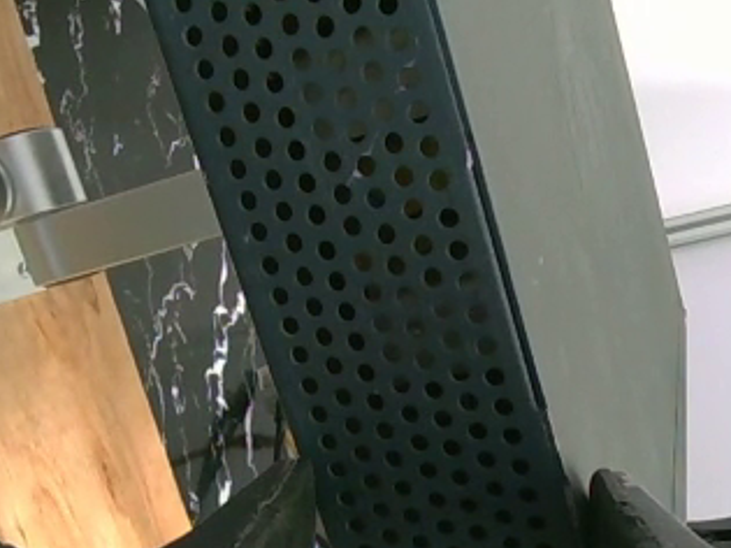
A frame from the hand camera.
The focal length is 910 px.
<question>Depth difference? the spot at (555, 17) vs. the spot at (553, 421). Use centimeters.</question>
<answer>The additional distance from the camera to the spot at (555, 17), beyond the spot at (553, 421), is 11.5 centimeters.</answer>
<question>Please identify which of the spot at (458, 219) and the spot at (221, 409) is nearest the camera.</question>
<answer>When the spot at (458, 219) and the spot at (221, 409) are compared by distance to the camera, the closer is the spot at (458, 219).</answer>
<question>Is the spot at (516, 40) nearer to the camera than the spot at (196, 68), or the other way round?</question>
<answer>Of the spot at (196, 68) and the spot at (516, 40), the lower depth value goes to the spot at (196, 68).</answer>
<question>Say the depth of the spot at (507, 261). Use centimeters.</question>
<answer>From the viewpoint of this photo, the spot at (507, 261) is 13.2 centimeters away.</answer>
